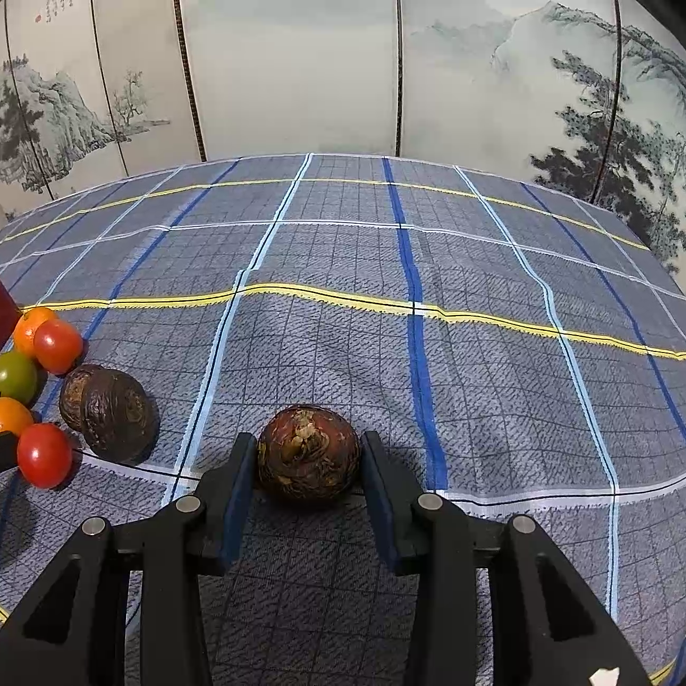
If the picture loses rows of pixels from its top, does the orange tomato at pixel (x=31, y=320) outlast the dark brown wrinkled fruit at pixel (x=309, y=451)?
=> no
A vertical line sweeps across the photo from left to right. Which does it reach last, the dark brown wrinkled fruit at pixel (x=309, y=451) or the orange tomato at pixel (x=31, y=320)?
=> the dark brown wrinkled fruit
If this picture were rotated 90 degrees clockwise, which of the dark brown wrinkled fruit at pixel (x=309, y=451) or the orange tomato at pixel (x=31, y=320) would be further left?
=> the dark brown wrinkled fruit
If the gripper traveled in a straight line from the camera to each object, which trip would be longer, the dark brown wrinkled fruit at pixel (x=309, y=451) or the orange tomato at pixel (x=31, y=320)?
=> the orange tomato
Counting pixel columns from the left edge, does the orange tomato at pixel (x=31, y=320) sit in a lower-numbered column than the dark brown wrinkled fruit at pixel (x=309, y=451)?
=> yes
